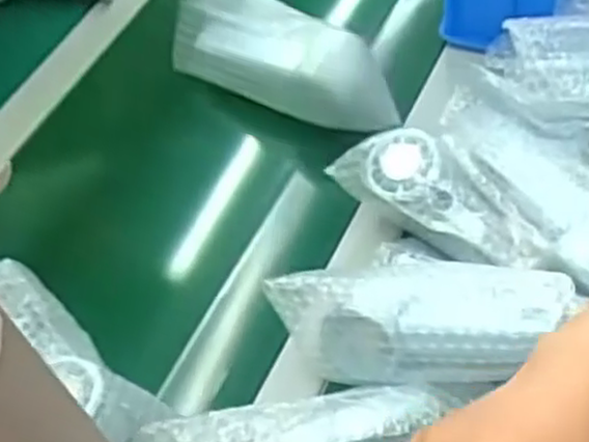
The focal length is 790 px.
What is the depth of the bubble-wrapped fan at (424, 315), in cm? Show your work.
Opposite edges: (268, 301), (583, 301)
True span ≈ 19.6 cm
Apparent span = 583 - 268 = 315 px
Distance = focal length · true span / apparent span = 790 · 19.6 / 315 = 49.2 cm
